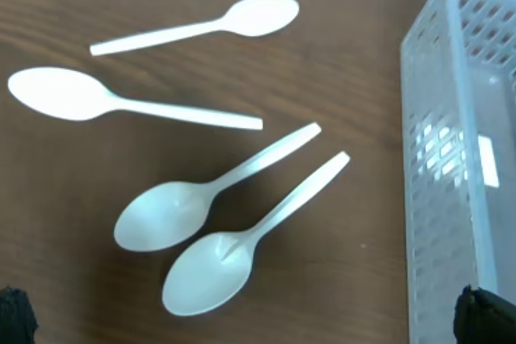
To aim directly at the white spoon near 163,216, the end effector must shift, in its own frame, down.
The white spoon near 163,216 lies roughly 180 mm from the fingertips.
